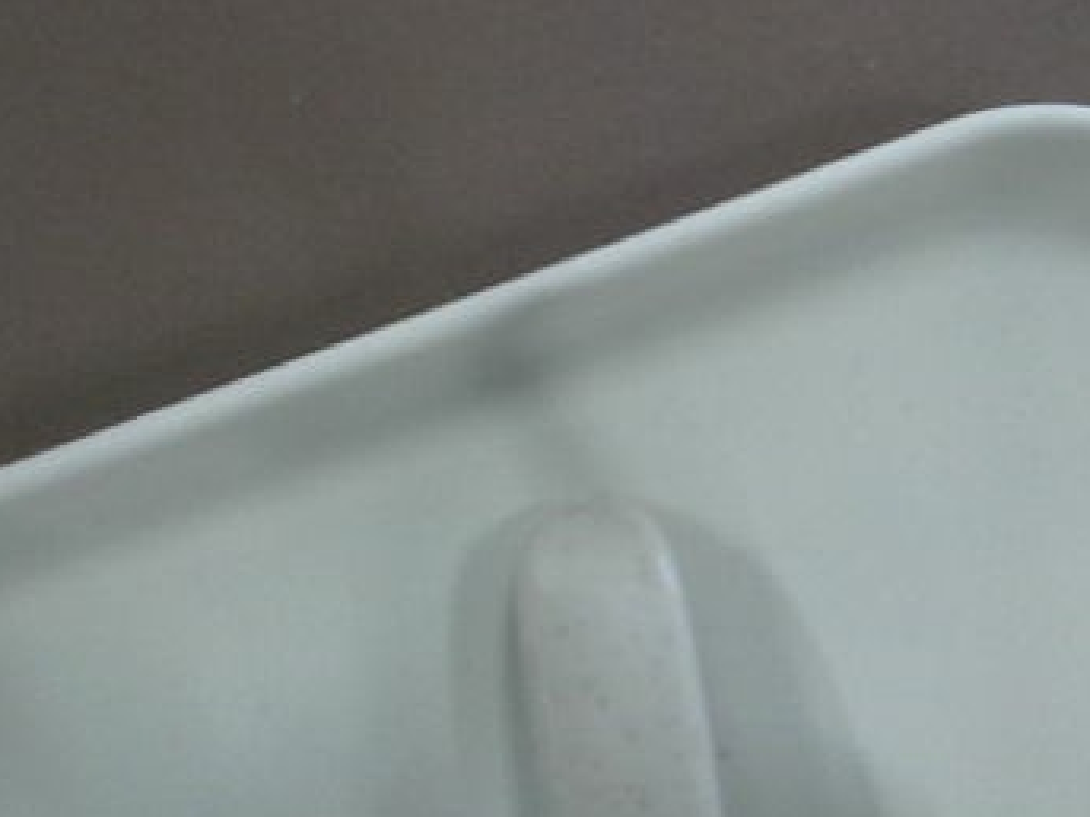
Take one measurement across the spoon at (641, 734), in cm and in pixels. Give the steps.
True span ≈ 2.1 cm
Edges: (516, 751), (709, 726)
Span in pixels = √((709 − 516)² + (751 − 726)²) = 195 px
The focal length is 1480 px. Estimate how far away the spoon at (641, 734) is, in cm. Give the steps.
Distance = focal length × true span ÷ span in pixels = 1480 × 2.1 ÷ 195 = 15.9 cm
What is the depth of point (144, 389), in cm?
16.2
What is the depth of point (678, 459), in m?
0.163
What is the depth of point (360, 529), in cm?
16.0
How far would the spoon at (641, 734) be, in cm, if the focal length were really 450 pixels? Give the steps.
Distance = focal length × true span ÷ span in pixels = 450 × 2.1 ÷ 195 = 4.8 cm
